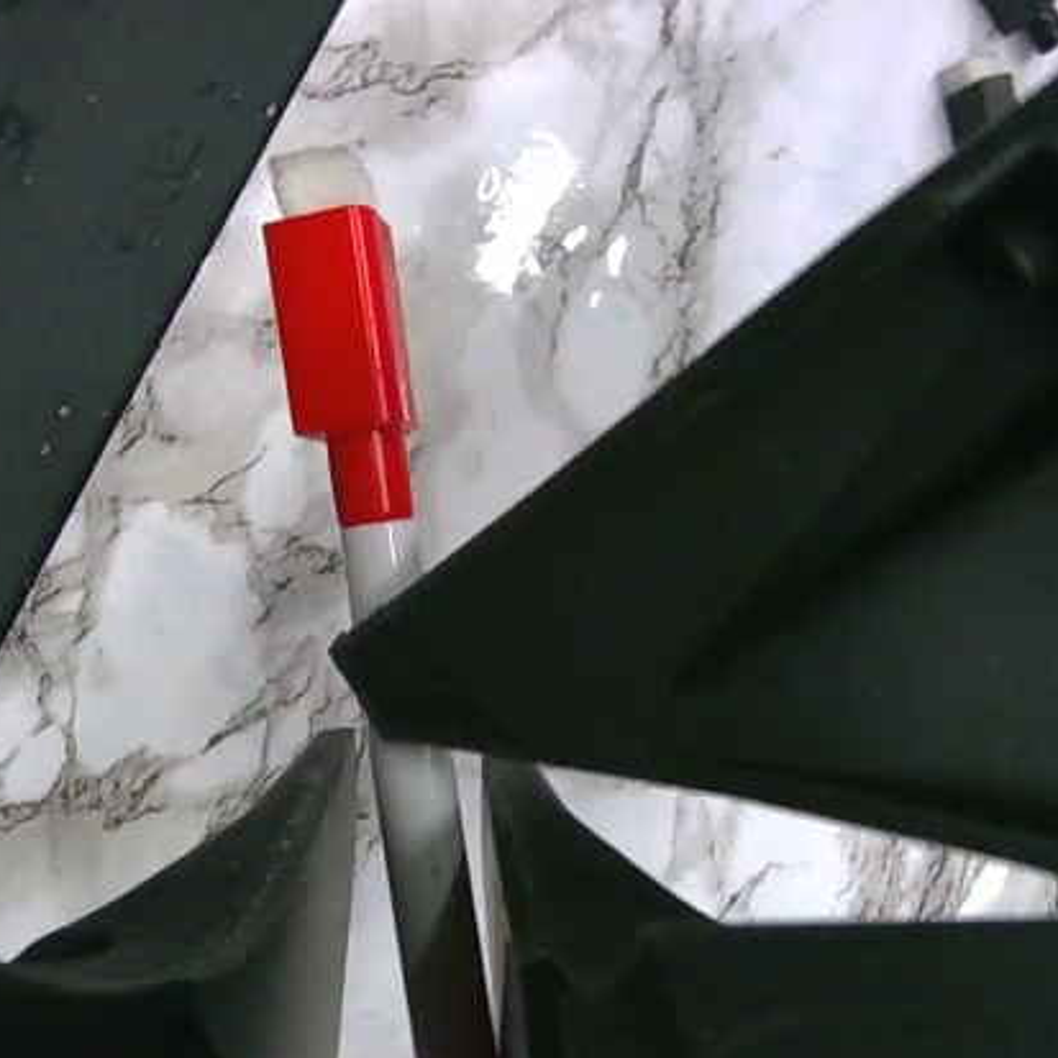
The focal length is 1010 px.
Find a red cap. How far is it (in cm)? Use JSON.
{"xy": [334, 283], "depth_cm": 10.7}
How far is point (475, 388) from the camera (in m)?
0.238
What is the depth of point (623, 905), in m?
0.083
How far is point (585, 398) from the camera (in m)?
0.247
